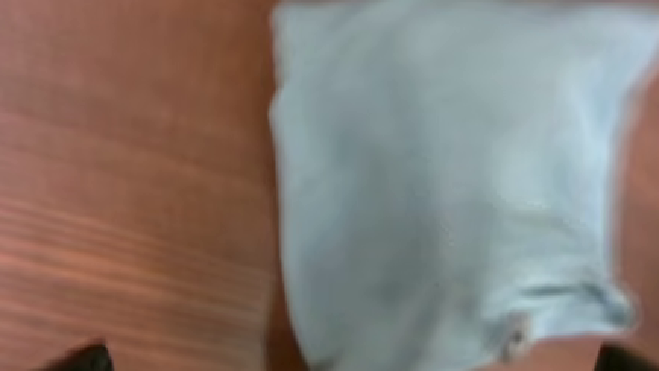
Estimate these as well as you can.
The spot at pixel (x=422, y=139) — depth?
Answer: 25.5 cm.
The spot at pixel (x=286, y=90) — depth?
Answer: 22.2 cm.
The spot at pixel (x=553, y=155) — depth?
Answer: 29.1 cm.
The spot at pixel (x=632, y=158) — depth?
Answer: 32.1 cm.
The spot at pixel (x=433, y=5) — depth?
Answer: 23.2 cm.
The spot at pixel (x=375, y=342) — depth?
Answer: 29.1 cm.
